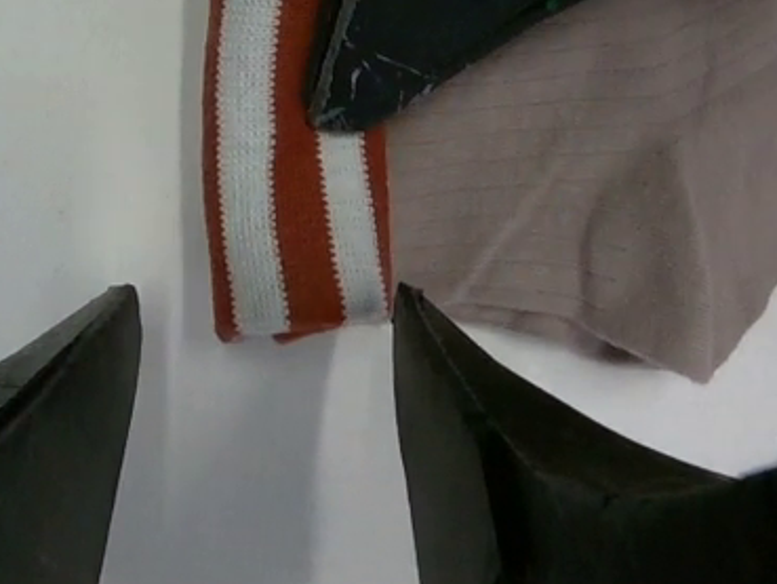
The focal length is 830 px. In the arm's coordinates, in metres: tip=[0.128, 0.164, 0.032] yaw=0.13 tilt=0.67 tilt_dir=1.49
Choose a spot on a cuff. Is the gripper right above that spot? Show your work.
Cuff: at (287, 148)
Spot straight below the gripper: (257, 289)
Offset right in the image ≈ 0.007 m
Offset up in the image ≈ 0.027 m
Image right, in the arm's axes = (cos(yaw), sin(yaw)) = (cos(0.13), sin(0.13)) = (0.992, 0.130)
Image up, in the arm's axes = (-sin(yaw), cos(yaw)) = (-0.130, 0.992)
Move = offset right * image right + offset up * image up = 0.007 * (0.992, 0.130) + 0.027 * (-0.130, 0.992) = (0.003, 0.028) m
Target = tip + move = (0.128, 0.164) + (0.003, 0.028) = (0.131, 0.192) m
Distance to move = sqrt(0.003^2 + 0.028^2) = 0.028 m
Lined up (within 0.02 m)? 0.028 >= 0.02, so no
